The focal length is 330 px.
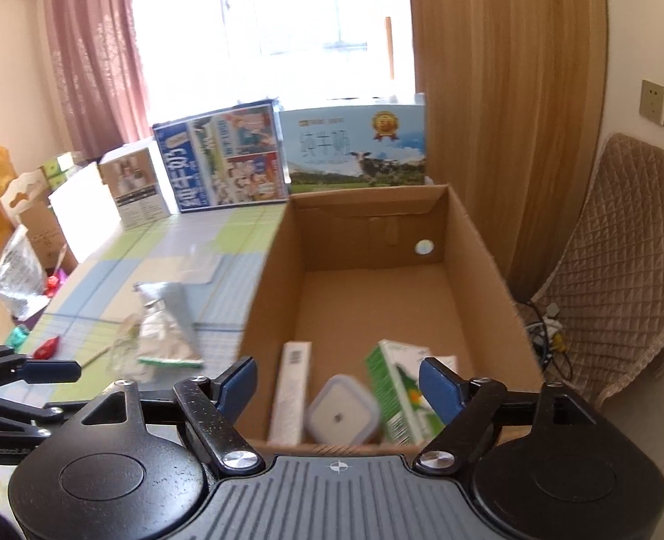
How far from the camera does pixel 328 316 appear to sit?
0.426 m

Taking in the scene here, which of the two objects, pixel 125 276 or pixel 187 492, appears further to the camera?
pixel 125 276

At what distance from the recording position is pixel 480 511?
0.040m

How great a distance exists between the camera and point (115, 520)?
0.033 m

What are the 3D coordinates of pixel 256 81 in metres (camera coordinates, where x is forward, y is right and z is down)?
(1.497, -0.385, -0.964)

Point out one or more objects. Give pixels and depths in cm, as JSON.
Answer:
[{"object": "long white packet", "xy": [290, 389], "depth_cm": 30.0}, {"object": "square lidded tub", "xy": [342, 414], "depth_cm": 27.1}]

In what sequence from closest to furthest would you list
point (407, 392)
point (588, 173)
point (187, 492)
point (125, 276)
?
point (187, 492) → point (407, 392) → point (125, 276) → point (588, 173)

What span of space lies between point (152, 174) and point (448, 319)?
2.165 feet

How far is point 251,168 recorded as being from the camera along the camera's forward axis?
0.644 m

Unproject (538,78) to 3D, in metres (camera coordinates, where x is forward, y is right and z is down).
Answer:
(0.550, 0.450, -0.429)

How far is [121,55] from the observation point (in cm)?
116.2

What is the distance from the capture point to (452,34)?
0.526 meters

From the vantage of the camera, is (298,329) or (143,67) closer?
(298,329)

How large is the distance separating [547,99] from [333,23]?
120.7 cm

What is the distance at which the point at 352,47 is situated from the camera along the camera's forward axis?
1.392 metres

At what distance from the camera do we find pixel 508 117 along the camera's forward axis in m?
0.622

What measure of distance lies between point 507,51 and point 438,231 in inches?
18.68

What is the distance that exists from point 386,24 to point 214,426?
1.067 m
